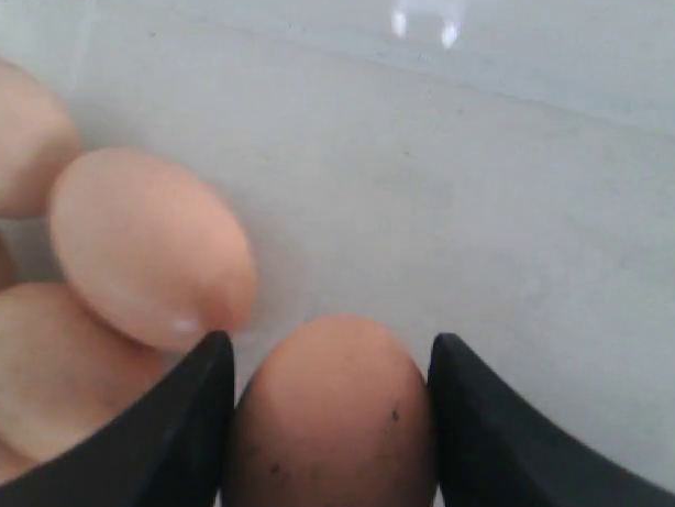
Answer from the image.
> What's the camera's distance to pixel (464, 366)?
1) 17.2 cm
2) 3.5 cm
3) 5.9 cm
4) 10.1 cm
4
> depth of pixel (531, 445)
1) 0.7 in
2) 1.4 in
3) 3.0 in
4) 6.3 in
3
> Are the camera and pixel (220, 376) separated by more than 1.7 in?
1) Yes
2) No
1
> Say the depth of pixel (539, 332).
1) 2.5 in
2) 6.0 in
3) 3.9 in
2
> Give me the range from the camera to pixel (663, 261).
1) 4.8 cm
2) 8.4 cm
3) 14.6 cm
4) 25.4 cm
3
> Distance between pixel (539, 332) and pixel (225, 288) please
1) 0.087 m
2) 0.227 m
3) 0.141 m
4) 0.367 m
1
